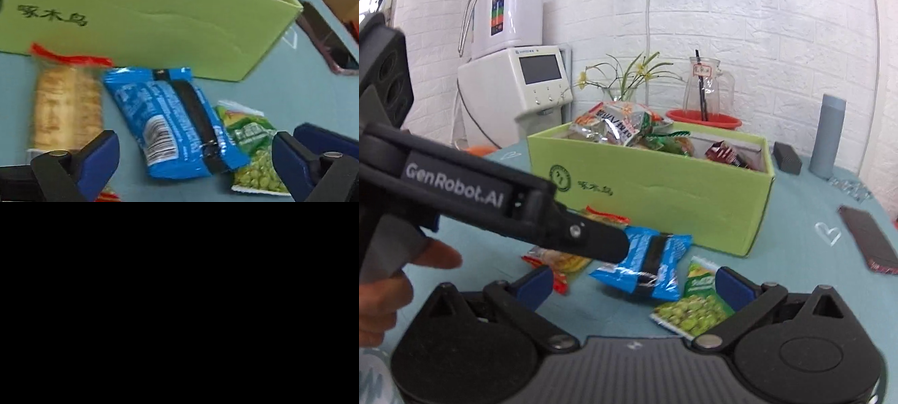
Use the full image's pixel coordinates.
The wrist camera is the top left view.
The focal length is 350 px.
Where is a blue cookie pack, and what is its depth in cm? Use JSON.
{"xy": [169, 122], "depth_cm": 20.9}
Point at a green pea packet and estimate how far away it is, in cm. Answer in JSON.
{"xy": [256, 155], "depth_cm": 22.7}
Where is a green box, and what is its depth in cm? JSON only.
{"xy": [108, 5], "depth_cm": 21.2}
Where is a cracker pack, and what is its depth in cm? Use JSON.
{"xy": [66, 108], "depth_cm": 18.3}
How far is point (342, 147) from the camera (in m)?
0.20
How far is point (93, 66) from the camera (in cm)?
21.9
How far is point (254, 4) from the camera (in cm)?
24.6
